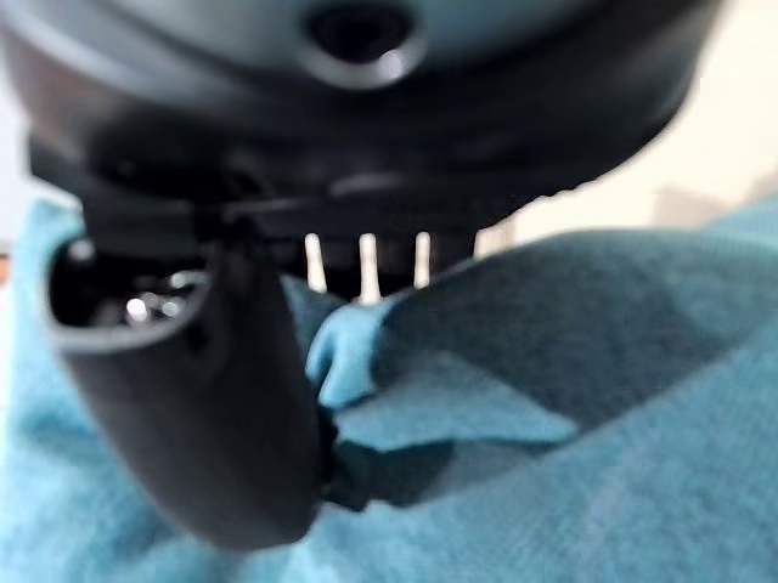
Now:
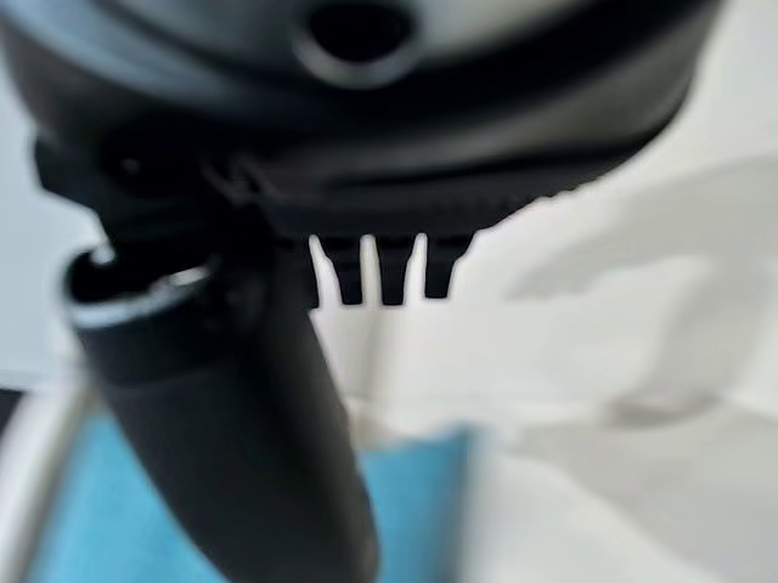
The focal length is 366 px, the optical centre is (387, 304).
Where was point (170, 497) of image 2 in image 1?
on the gripper
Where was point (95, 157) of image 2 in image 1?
on the gripper
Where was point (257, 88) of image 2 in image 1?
on the gripper
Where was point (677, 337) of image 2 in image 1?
out of view
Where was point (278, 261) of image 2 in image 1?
on the gripper
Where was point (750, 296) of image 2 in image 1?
out of view
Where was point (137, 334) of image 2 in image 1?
on the gripper
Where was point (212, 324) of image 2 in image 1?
on the gripper
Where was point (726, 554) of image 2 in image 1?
out of view
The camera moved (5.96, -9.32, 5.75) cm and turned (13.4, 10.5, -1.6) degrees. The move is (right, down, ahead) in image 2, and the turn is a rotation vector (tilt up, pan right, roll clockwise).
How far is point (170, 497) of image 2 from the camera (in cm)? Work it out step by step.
In image 1: it moves with the camera, so can't triangulate
Depth by eye: about 7.8 cm
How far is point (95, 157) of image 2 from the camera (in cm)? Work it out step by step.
In image 1: it moves with the camera, so can't triangulate
Depth by eye: about 5.1 cm
